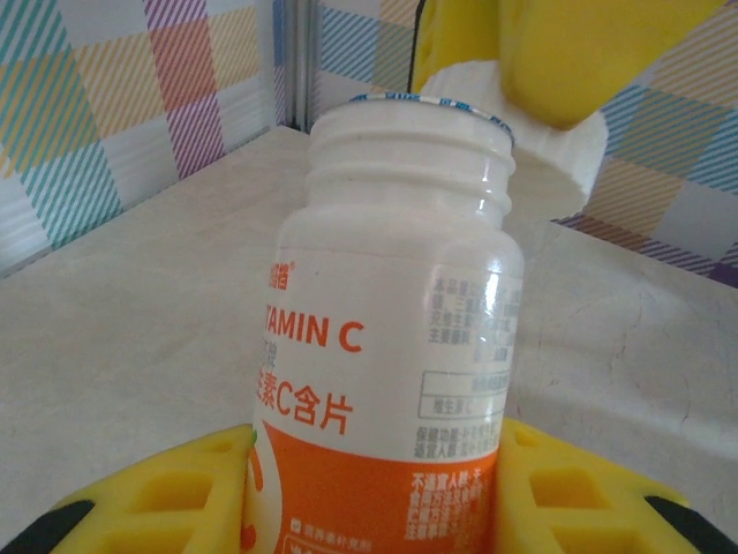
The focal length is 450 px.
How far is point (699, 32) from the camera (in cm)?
47.2
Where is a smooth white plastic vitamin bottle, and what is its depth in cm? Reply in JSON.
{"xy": [390, 322], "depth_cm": 6.4}
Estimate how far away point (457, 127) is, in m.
0.066
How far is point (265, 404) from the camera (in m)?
0.072
